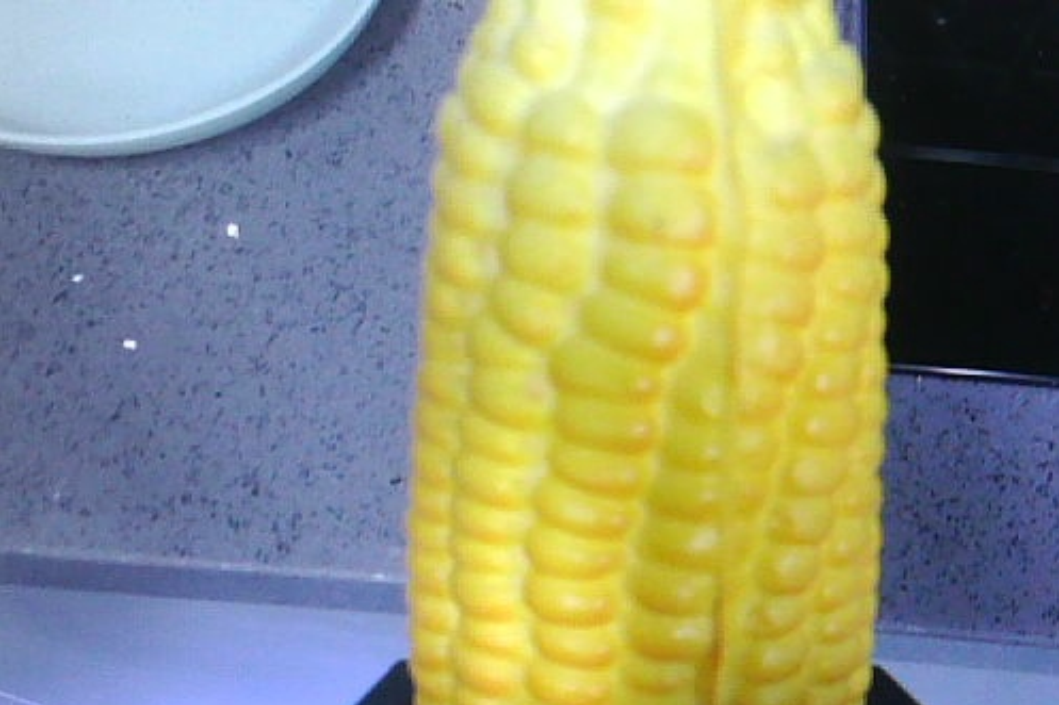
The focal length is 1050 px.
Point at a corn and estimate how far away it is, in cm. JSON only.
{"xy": [650, 382], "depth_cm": 8.3}
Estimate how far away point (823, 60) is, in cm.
8.7
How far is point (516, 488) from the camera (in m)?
0.086
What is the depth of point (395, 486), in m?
0.318
